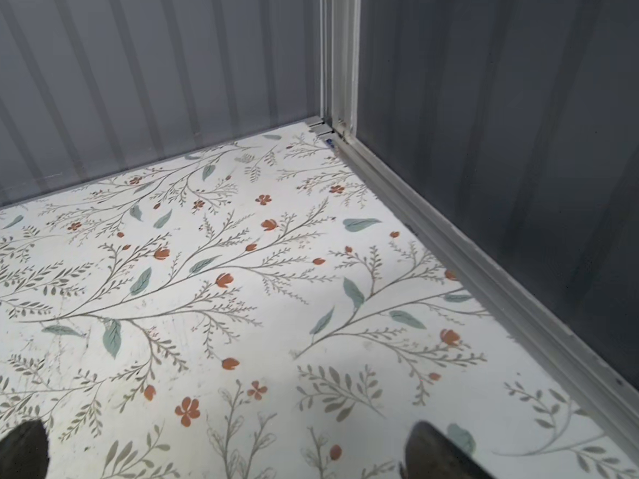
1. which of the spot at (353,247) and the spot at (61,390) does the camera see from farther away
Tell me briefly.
It's the spot at (353,247).
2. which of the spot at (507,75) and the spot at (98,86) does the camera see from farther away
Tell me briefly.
It's the spot at (98,86).
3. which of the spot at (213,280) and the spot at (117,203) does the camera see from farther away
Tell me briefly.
It's the spot at (117,203).
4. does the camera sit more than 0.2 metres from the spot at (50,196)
yes
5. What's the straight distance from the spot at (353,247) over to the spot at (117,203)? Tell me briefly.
Somewhere around 0.266 metres.
